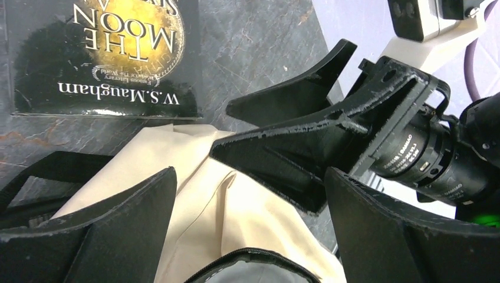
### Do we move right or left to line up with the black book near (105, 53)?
left

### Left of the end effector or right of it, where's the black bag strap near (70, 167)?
left

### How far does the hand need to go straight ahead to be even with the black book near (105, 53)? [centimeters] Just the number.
10.6

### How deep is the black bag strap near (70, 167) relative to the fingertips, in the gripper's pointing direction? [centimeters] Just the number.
2.6

